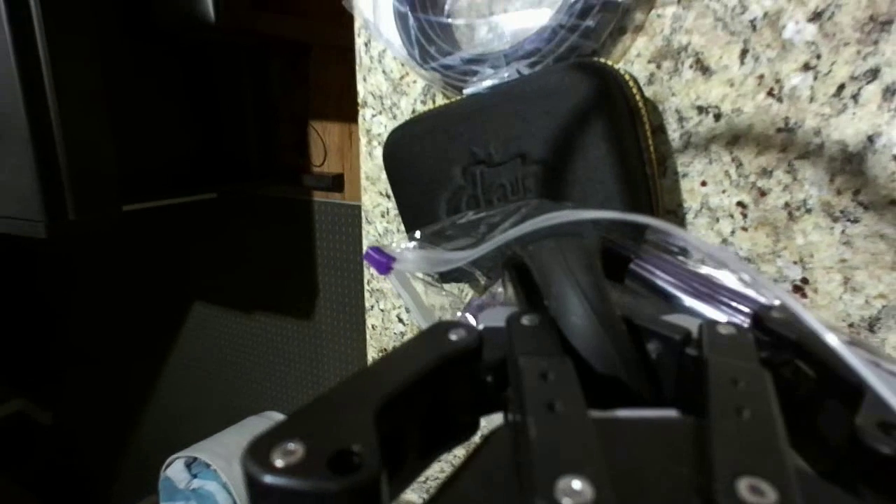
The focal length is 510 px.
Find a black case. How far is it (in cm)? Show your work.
Pixel: (546, 138)
Edges: (383, 155), (650, 135)
Span in pixels = √((650 − 383)² + (155 − 135)²) = 268 px
Real span ≈ 13.7 cm
Depth = focal length × real span ÷ span in pixels = 510 × 13.7 ÷ 268 = 26.1 cm
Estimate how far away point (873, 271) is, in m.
0.24
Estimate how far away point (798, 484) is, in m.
0.08
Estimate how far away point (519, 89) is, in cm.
24.4
